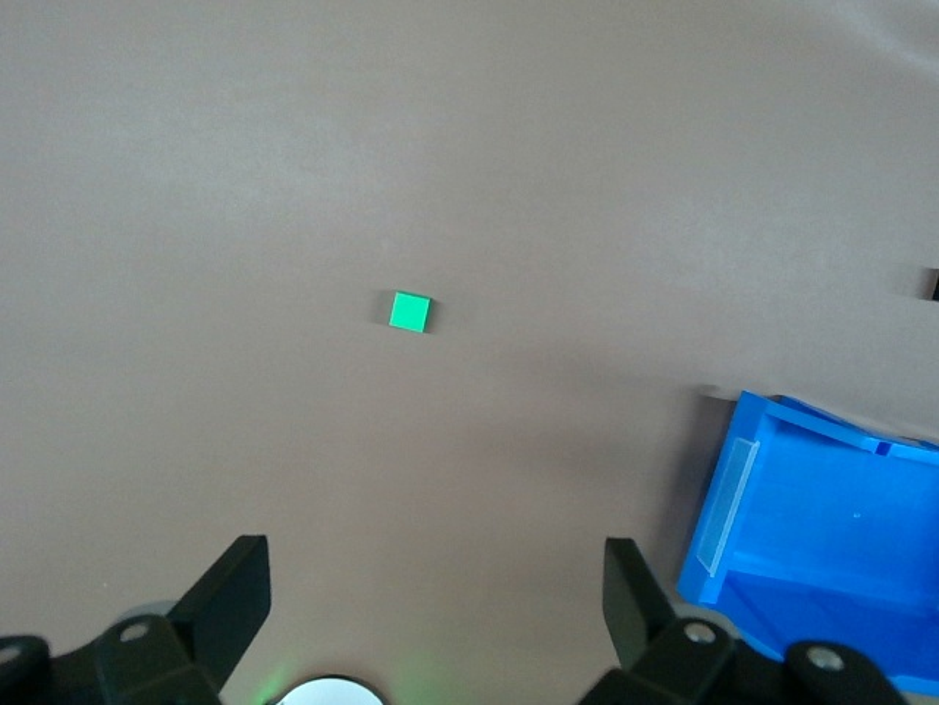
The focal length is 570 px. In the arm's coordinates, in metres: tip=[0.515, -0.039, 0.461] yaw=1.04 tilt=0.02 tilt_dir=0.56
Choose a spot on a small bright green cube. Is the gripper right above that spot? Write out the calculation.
Small bright green cube: at (408, 312)
Where the gripper would land: (456, 374)
Gap right in the picture ≈ -0.046 m
Gap up in the picture ≈ 0.069 m
Picture right, in the arm's axes = (cos(yaw), sin(yaw)) = (cos(1.04), sin(1.04)) = (0.506, 0.862)
Picture up, in the arm's axes = (-sin(yaw), cos(yaw)) = (-0.862, 0.506)
Move = gap right · picture right + gap up · picture up = -0.046 · (0.506, 0.862) + 0.069 · (-0.862, 0.506) = (-0.083, -0.005) m
Target = tip + move = (0.515, -0.039) + (-0.083, -0.005) = (0.432, -0.044) m
Length of the move = √((-0.083)² + (-0.005)²) = 0.083 m
Lined up (within 0.02 m)? 0.083 ≥ 0.02, so no
